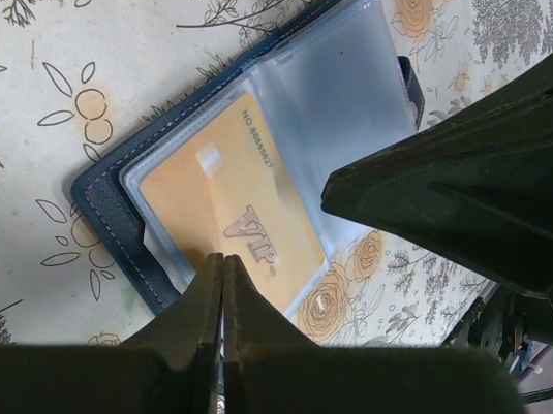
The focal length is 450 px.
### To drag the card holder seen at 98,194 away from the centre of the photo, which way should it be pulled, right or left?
left

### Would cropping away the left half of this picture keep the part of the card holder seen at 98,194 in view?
no

